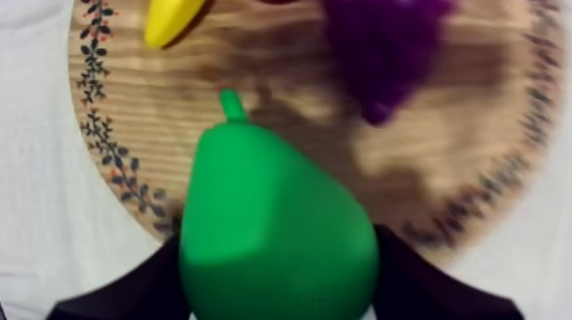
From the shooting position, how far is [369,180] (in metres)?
0.186

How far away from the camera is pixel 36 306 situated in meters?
0.219

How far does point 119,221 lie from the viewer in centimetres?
20.2

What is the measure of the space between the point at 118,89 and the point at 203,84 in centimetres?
5.0

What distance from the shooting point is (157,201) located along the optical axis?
189 millimetres

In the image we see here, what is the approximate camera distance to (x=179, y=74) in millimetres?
186

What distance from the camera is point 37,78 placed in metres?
0.193

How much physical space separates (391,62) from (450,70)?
5.4 cm

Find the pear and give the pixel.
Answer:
(273, 231)

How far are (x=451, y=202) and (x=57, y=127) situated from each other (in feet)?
0.789

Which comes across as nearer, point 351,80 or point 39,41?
point 351,80

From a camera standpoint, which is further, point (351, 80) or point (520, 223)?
point (520, 223)

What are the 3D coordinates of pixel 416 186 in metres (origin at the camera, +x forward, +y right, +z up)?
(0.183, 0.069, -0.014)

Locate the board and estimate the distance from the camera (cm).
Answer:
(476,129), 17.6 cm

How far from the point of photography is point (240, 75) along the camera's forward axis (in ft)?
0.607

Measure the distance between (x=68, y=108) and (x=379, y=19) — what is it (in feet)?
0.610

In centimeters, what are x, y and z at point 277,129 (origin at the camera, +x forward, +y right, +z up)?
(18.7, -0.5, 1.6)

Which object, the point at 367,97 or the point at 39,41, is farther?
the point at 39,41

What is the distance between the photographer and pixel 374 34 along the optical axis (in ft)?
0.465
